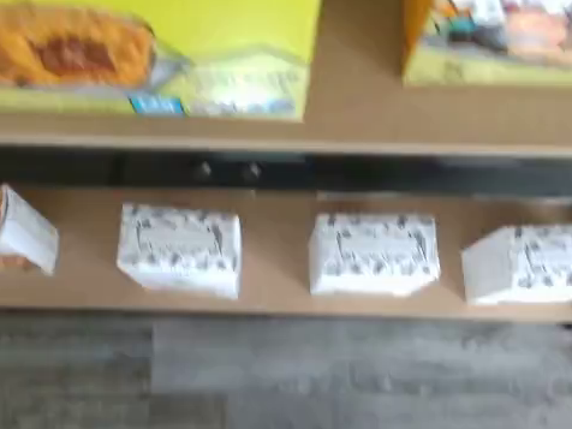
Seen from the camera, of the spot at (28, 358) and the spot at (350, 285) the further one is the spot at (28, 358).
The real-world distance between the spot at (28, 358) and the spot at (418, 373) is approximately 51.6 cm.
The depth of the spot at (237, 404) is 95.0 cm.
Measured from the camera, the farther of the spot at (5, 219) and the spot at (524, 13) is the spot at (5, 219).
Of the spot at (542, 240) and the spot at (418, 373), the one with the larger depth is the spot at (418, 373).
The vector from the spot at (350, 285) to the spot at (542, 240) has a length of 20.3 cm.
